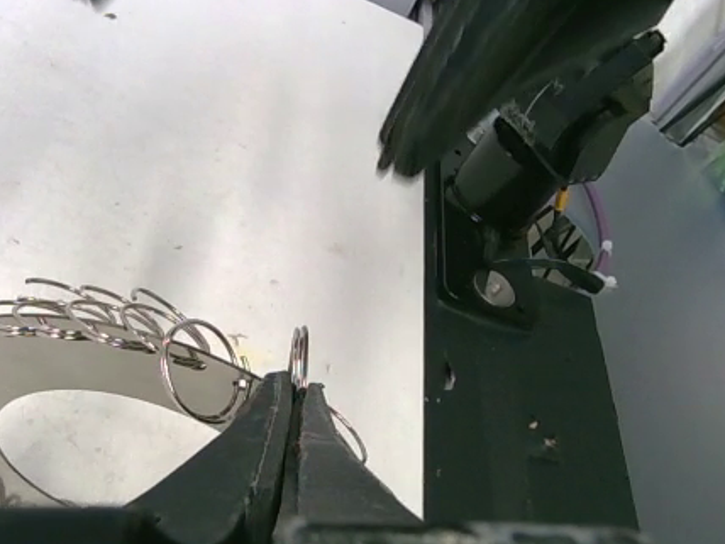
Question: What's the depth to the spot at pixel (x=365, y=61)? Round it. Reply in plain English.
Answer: The depth is 56 cm.

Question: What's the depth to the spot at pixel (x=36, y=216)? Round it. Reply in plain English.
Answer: The depth is 32 cm.

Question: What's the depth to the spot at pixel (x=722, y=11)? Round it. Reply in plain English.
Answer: The depth is 37 cm.

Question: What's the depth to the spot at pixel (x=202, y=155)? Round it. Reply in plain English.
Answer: The depth is 40 cm.

